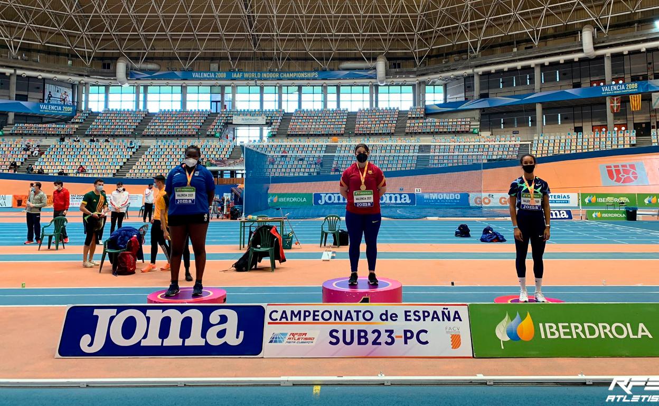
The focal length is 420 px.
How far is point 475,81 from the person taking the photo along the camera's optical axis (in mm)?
40938

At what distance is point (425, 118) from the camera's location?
4250 centimetres

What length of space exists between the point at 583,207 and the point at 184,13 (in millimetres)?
37364

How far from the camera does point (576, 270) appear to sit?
7699 millimetres

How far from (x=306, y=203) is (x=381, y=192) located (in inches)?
717

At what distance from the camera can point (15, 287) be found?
20.6 ft

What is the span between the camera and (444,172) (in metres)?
23.1

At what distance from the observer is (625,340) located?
130 inches

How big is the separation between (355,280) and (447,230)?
13031 millimetres

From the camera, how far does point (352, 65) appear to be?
44.3 metres

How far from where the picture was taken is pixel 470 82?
141 ft

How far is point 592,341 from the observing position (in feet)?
10.8

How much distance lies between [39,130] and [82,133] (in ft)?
12.0

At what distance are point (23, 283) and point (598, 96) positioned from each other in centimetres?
4040

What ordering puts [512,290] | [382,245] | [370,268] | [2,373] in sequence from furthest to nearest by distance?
1. [382,245]
2. [512,290]
3. [370,268]
4. [2,373]

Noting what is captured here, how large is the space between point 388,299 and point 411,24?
41.9m

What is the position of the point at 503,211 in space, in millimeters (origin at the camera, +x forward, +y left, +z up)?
(22609, -9362, -469)

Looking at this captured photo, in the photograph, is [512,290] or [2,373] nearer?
[2,373]

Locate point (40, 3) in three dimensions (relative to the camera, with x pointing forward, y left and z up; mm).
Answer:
(36312, 24939, 17227)

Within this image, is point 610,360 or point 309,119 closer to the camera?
point 610,360

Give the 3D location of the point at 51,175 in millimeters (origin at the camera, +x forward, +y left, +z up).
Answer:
(31375, 20759, 2031)

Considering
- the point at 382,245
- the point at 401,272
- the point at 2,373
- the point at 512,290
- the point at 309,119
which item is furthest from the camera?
the point at 309,119
